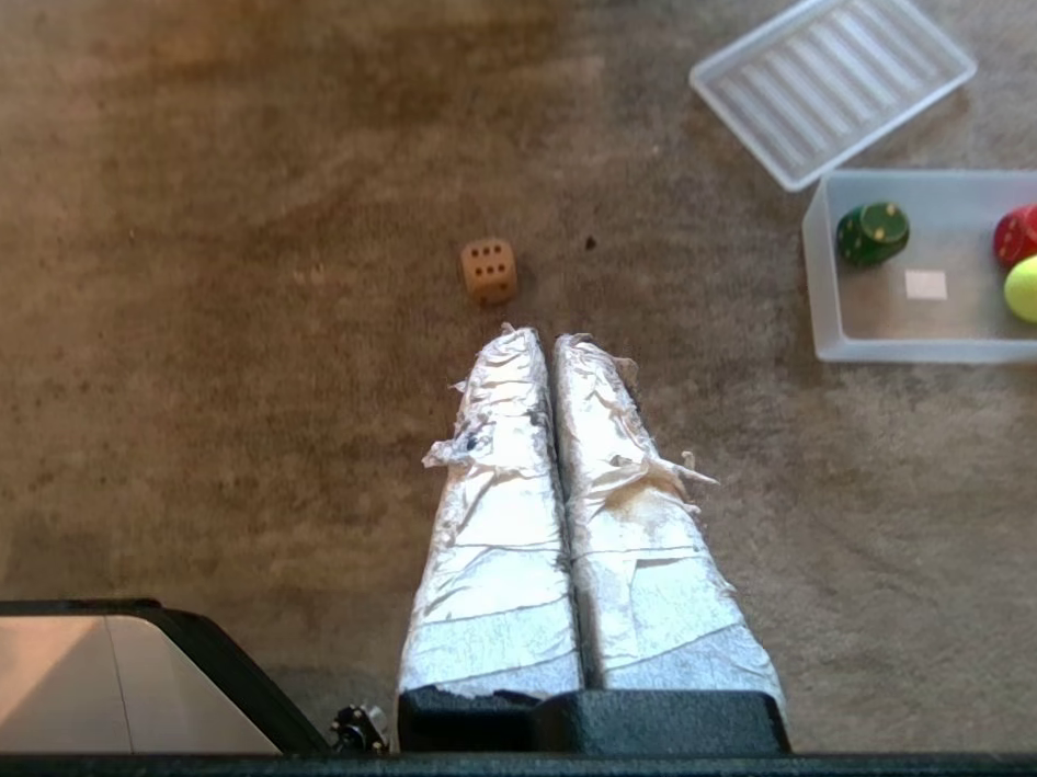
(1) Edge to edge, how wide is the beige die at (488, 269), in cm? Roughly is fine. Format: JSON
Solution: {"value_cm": 5}
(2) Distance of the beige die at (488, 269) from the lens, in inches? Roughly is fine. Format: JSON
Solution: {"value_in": 28}
